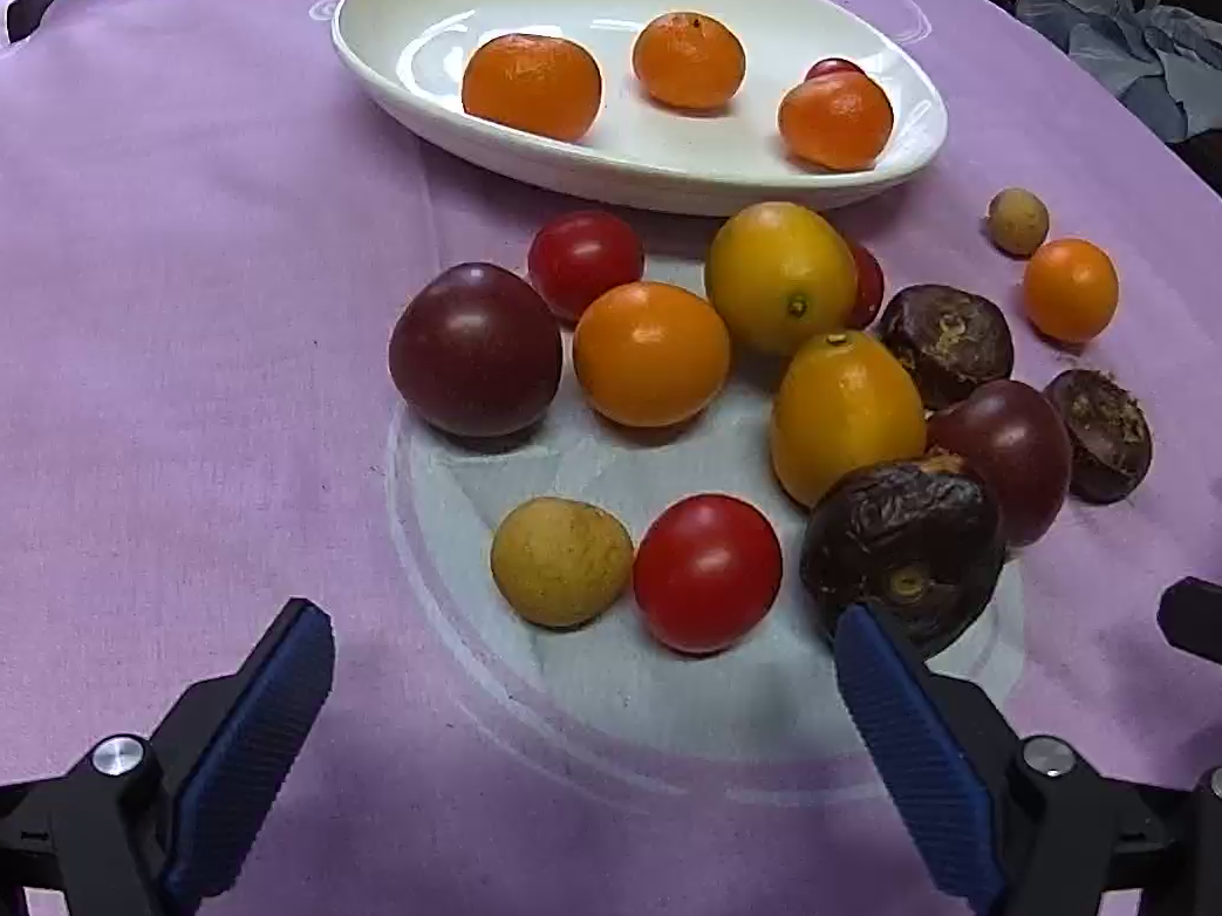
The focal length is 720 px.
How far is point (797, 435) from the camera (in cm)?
15.1
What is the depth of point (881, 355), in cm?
15.0
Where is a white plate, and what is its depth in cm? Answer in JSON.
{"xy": [420, 15], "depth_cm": 28.5}
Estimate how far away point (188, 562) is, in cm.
14.0
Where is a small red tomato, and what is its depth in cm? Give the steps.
Pixel: (707, 571)
Edges: (649, 628), (762, 515)
Span in pixels = √((762 - 649)² + (628 - 515)²) = 160 px
Real span ≈ 3.0 cm
Distance from the camera = focal length × real span / span in pixels = 720 × 3.0 / 160 = 13.5 cm
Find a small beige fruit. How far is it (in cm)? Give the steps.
Pixel: (557, 555)
Edges: (491, 551), (629, 576)
Span in pixels = √((629 - 491)² + (576 - 551)²) = 140 px
Real span ≈ 2.7 cm
Distance from the camera = focal length × real span / span in pixels = 720 × 2.7 / 140 = 13.9 cm
